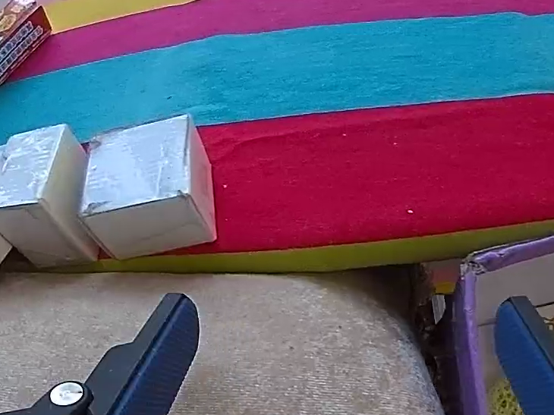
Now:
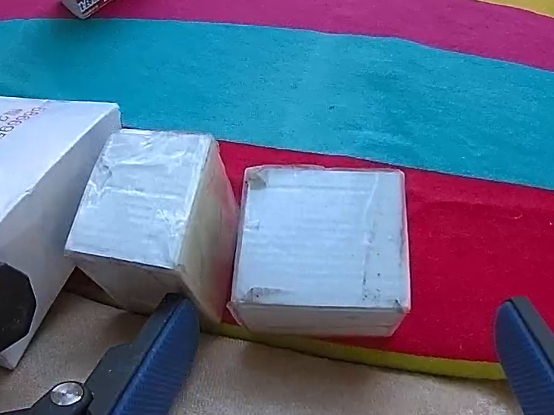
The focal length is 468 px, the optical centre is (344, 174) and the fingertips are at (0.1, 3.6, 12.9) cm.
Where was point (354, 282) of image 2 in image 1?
[153, 186]
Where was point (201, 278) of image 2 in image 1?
[64, 213]
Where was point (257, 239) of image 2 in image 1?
[94, 176]
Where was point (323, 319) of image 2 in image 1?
[146, 224]
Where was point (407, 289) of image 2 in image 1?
[205, 194]
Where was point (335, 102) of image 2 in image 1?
[171, 93]
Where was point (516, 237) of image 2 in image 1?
[314, 152]
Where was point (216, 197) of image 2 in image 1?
[73, 160]
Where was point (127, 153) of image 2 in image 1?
[17, 147]
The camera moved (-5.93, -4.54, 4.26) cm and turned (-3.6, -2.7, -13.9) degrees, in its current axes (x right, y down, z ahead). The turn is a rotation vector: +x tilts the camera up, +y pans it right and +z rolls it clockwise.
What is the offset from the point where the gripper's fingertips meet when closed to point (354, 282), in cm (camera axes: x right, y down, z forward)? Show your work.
In image 1: (153, 186)
Lens distortion: too large to triangulate
Depth ≈ 11.0 cm
Right of the camera = (x − centre x) × depth ÷ focal length = (354 − 344) × 11.0 ÷ 468 = 0.2 cm
Down from the camera = (y − centre y) × depth ÷ focal length = (282 − 174) × 11.0 ÷ 468 = 2.5 cm
From the fingertips = (right, down, depth) − fingertips = (0.2, 2.5, 11.0) − (0.1, 3.6, 12.9) = (0.1, -1.1, -1.9) cm
Between the fingers? maybe
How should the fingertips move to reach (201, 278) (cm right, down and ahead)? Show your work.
In image 1: (64, 213)
Lens distortion: large, but it mostly cancels out here
With the camera's turn undone = (64, 213) rotated by (3.6, 2.7, 13.9) degrees = (95, 119)
Parallax in y = 119 − 278 = -159 px
Pixels from centre = 119 − 174 = -55 px
Depth = (focal length × move down − pixels from centre × move ahead) ÷ parallax = (468 × (-4.54) − (-55) × 4.26) ÷ (-159) = (-2124.72 − (-234.3)) ÷ (-159) = -1890.42 ÷ (-159) = 11.9 cm
Right of the camera ≈ -3.8 cm
Down from the camera ≈ 2.8 cm
From the fingertips = (right, down, depth) − fingertips = (-3.8, 2.8, 11.9) − (0.1, 3.6, 12.9) = (-3.9, -0.8, -1.0) cm
Between the fingers? maybe
